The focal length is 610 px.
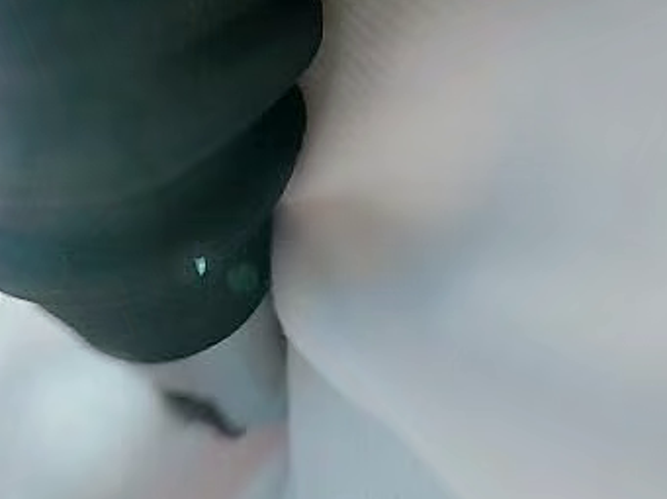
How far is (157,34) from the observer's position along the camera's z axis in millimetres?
61

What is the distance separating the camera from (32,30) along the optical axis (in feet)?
0.19

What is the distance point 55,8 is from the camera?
2.21 inches

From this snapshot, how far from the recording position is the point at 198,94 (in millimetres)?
65

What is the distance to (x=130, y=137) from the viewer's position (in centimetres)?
6.4

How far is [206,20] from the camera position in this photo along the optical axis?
64 millimetres

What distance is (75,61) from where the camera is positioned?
60 mm
